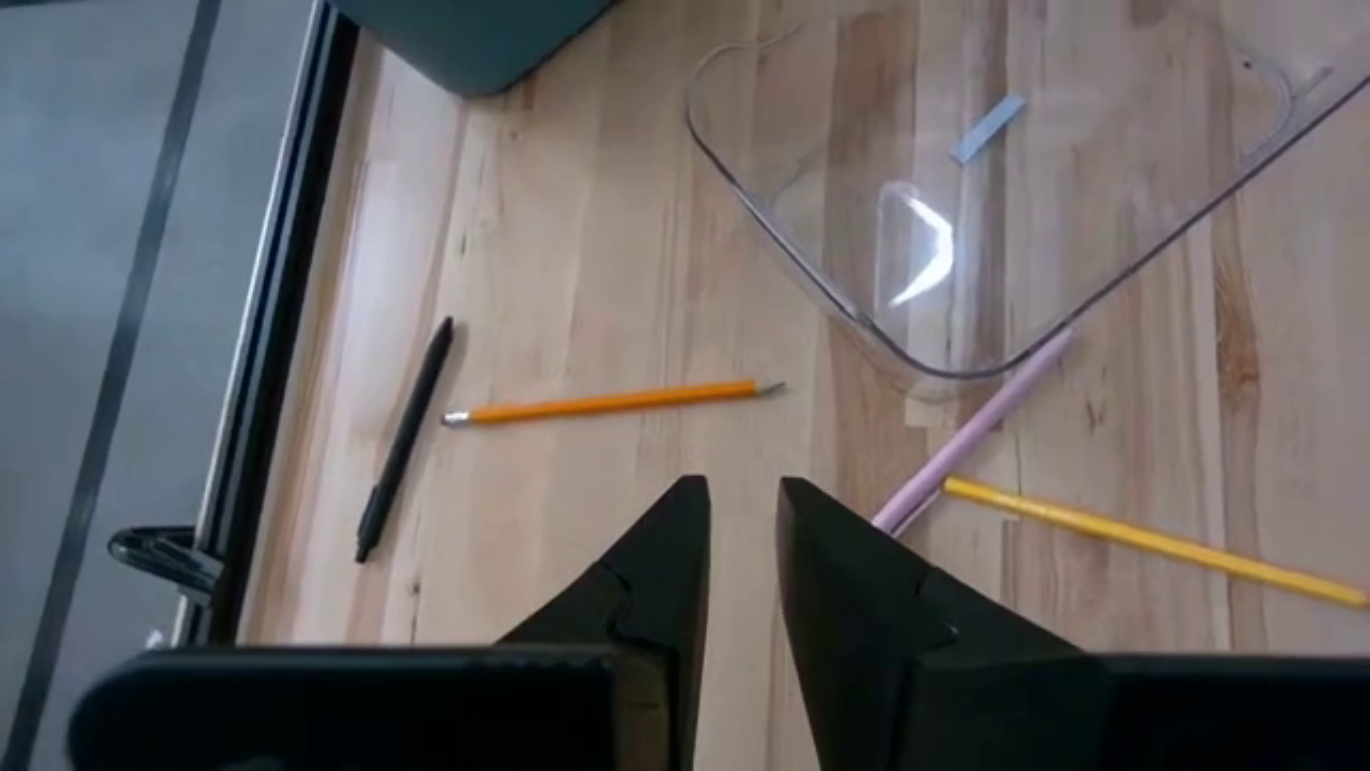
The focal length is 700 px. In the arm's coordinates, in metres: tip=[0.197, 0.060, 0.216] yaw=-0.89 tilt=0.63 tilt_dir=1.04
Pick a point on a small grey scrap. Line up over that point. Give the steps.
Small grey scrap: at (985, 129)
Where the gripper would land: (838, 544)
Error right in the picture ~ 0.086 m
Error up in the picture ~ 0.205 m
Picture right, in the arm's axes = (cos(yaw), sin(yaw)) = (cos(-0.89), sin(-0.89)) = (0.629, -0.777)
Picture up, in the arm's axes = (-sin(yaw), cos(yaw)) = (0.777, 0.629)
Move = error right * picture right + error up * picture up = 0.086 * (0.629, -0.777) + 0.205 * (0.777, 0.629) = (0.213, 0.062) m
Goal = tip + move = (0.197, 0.060) + (0.213, 0.062) = (0.410, 0.122) m
Length of the move = sqrt(0.213**2 + 0.062**2) = 0.222 m
Already lined up (within 0.02 m)? 0.222 >= 0.02, so no
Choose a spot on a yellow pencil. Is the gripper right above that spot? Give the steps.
Yellow pencil: at (604, 401)
Where the gripper would land: (838, 544)
Error right in the picture ~ -0.117 m
Error up in the picture ~ 0.076 m
Picture right, in the arm's axes = (cos(yaw), sin(yaw)) = (cos(-0.89), sin(-0.89)) = (0.629, -0.777)
Picture up, in the arm's axes = (-sin(yaw), cos(yaw)) = (0.777, 0.629)
Move = error right * picture right + error up * picture up = -0.117 * (0.629, -0.777) + 0.076 * (0.777, 0.629) = (-0.015, 0.139) m
Goal = tip + move = (0.197, 0.060) + (-0.015, 0.139) = (0.182, 0.199) m
Length of the move = sqrt((-0.015)**2 + 0.139**2) = 0.140 m
Lined up (within 0.02 m)? 0.140 >= 0.02, so no
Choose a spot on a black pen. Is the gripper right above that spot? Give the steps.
Black pen: at (403, 435)
Where the gripper would land: (838, 544)
Error right in the picture ~ -0.237 m
Error up in the picture ~ 0.062 m
Picture right, in the arm's axes = (cos(yaw), sin(yaw)) = (cos(-0.89), sin(-0.89)) = (0.629, -0.777)
Picture up, in the arm's axes = (-sin(yaw), cos(yaw)) = (0.777, 0.629)
Move = error right * picture right + error up * picture up = -0.237 * (0.629, -0.777) + 0.062 * (0.777, 0.629) = (-0.101, 0.223) m
Goal = tip + move = (0.197, 0.060) + (-0.101, 0.223) = (0.096, 0.283) m
Length of the move = sqrt((-0.101)**2 + 0.223**2) = 0.245 m
Lined up (within 0.02 m)? 0.245 >= 0.02, so no
